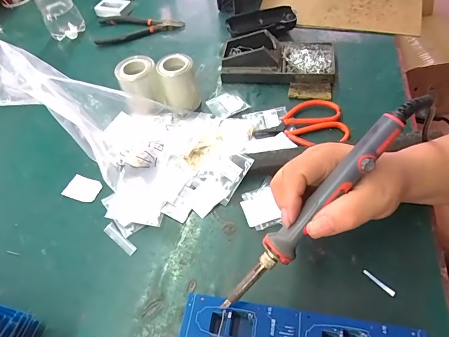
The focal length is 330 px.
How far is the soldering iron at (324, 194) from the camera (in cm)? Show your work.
Opposite edges: (221, 307), (434, 115)
True span across the line of sight ≈ 22.3 cm
Span in the image = √((434 - 221)² + (307 - 115)²) = 287 px
Depth = focal length · true span / span in the image = 330 · 22.3 / 287 = 25.6 cm
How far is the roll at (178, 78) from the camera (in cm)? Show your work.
Opposite edges: (172, 53), (184, 110)
True span across the line of sight ≈ 7.8 cm
Span in the image = √((184 - 172)² + (110 - 53)²) = 58 px
Depth = focal length · true span / span in the image = 330 · 7.8 / 58 = 44.4 cm
